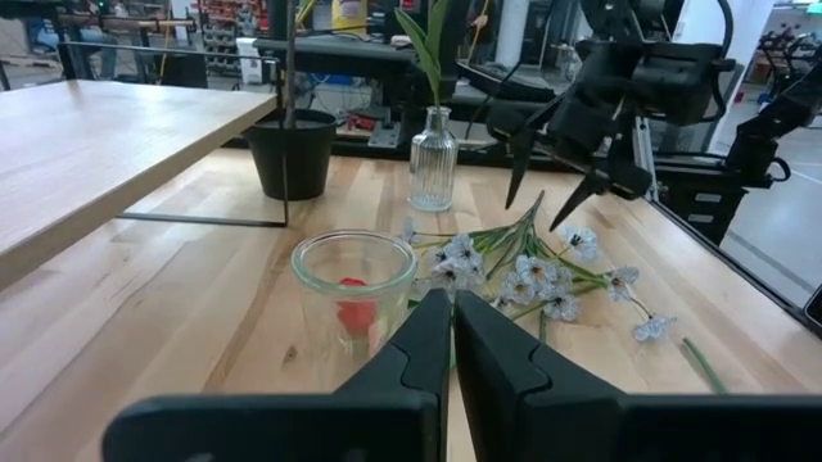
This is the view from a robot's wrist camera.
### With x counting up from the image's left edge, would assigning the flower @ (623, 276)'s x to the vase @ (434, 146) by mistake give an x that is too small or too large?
Too large.

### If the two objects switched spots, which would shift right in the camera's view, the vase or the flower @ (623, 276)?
The vase.

